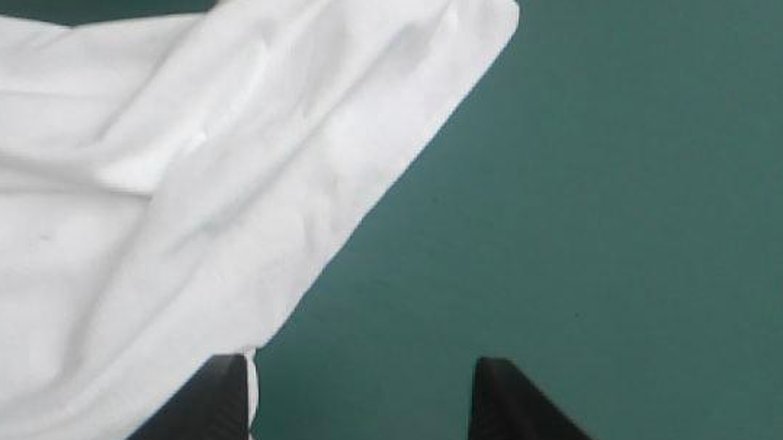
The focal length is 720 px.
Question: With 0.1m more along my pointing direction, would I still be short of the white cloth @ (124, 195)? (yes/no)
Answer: yes

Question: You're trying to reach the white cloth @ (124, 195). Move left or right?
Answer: Pretty sure it's left.

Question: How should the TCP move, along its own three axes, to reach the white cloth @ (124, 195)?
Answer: It's 0.116m to the left, 0.042m down and 0.235m forward.

